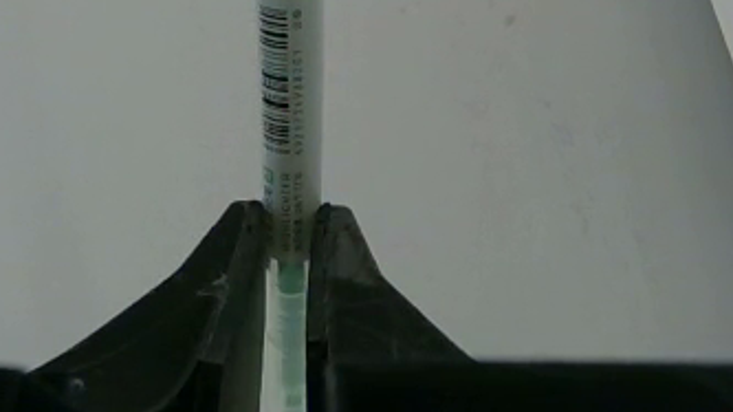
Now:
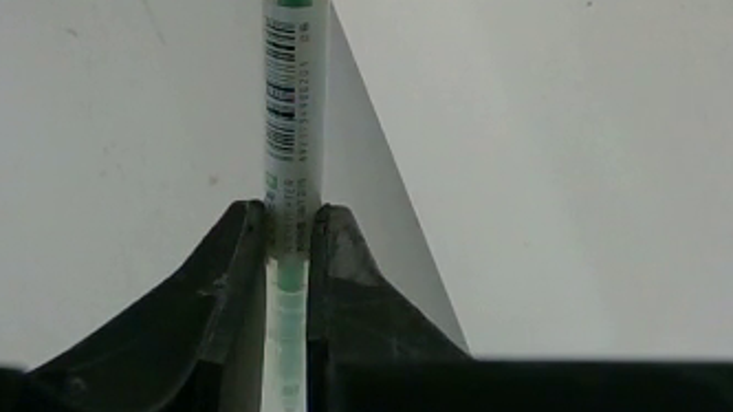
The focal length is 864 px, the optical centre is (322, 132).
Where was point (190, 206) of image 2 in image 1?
[488, 40]
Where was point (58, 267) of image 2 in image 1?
[361, 93]
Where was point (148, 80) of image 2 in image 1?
out of view
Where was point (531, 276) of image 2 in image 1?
out of view
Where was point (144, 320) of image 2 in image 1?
on the gripper
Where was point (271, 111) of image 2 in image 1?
moved
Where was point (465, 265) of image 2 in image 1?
out of view
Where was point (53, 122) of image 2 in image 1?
out of view
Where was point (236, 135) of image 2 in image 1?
out of view
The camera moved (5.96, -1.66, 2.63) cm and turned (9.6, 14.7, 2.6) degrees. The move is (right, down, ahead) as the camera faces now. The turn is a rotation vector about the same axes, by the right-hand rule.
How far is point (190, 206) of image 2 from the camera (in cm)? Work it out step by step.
Match in image 1: (488, 40)
Lens distortion: small
Corrected for the turn = (488, 40) rotated by (-9.6, -14.7, -2.6) degrees = (263, 184)
Disparity in x = 263 − 190 = 73 px
Pixels from centre = 263 − 322 = -59 px
Depth = (focal length × move right − pixels from centre × move ahead) / disparity = (864 × 5.96 − (-59) × 2.63) / 73 = (5149.44 − (-155.17)) / 73 = 5304.61 / 73 = 72.7 cm
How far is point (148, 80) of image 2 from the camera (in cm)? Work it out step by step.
Match in image 1: out of view, so can't triangulate
Depth ≈ 74.4 cm
